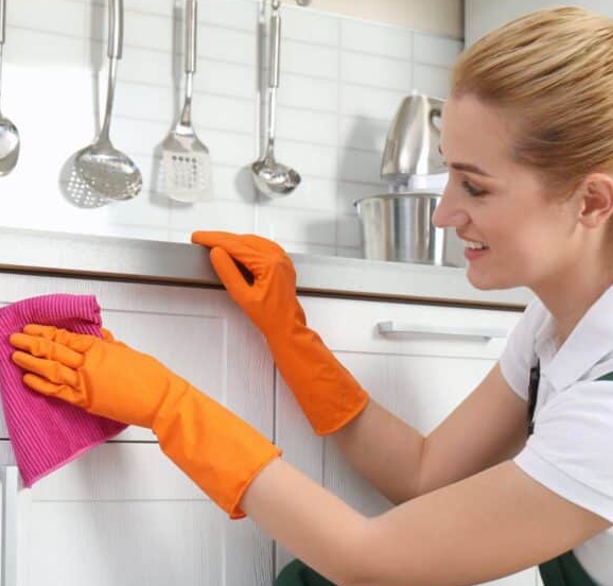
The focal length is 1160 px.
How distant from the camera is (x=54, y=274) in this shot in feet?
4.40

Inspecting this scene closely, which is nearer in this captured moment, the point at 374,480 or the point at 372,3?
the point at 374,480

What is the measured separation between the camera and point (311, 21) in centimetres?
226

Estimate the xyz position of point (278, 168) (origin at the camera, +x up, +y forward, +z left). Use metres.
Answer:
(0.23, 2.15, 0.05)

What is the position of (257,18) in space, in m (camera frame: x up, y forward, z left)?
(0.52, 2.19, 0.09)

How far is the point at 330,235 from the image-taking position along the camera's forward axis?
2.23 m

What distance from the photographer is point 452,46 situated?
2437 mm

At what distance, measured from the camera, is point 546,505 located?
1141mm

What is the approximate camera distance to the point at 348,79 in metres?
2.29

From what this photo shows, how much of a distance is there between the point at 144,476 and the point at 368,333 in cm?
37

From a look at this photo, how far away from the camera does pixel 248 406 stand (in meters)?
1.48

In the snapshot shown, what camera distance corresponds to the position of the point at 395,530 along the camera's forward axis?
120 centimetres

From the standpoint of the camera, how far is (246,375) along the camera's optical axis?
4.84 feet

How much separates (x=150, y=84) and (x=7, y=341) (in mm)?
913

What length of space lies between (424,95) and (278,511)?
1.25m

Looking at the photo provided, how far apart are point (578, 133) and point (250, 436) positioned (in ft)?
1.57

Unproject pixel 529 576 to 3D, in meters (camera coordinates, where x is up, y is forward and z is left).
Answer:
(-0.41, 1.68, -0.32)

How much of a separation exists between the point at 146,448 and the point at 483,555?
0.44 meters

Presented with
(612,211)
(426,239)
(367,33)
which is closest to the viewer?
(612,211)

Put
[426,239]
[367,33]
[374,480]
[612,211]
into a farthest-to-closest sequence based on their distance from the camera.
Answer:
[367,33], [426,239], [374,480], [612,211]

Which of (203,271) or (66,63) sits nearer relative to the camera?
(203,271)

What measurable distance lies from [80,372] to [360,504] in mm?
476

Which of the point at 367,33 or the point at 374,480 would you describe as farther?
the point at 367,33
